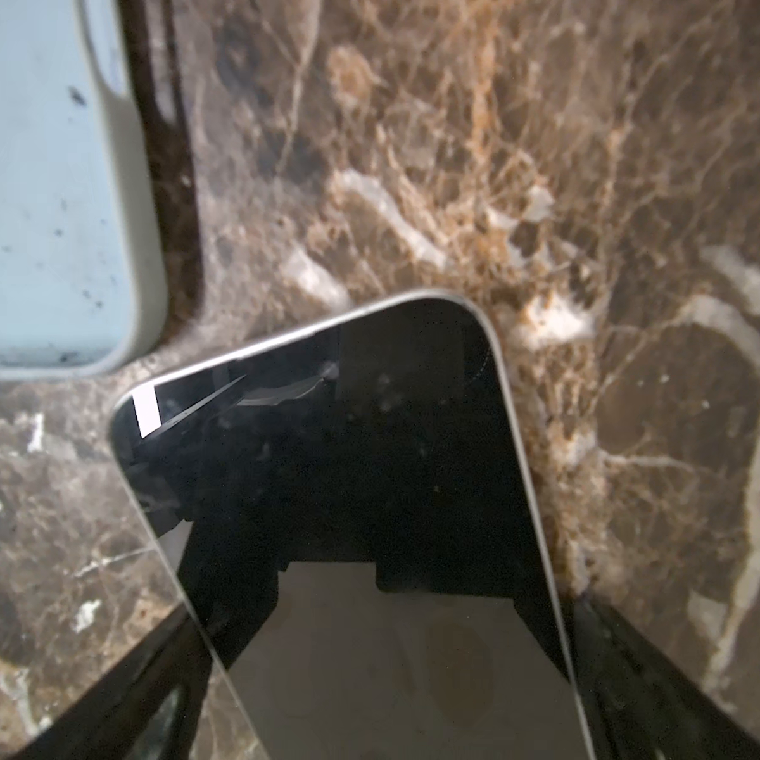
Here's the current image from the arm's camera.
gripper line-up move for the phone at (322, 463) ... 1 cm to the left, 3 cm up
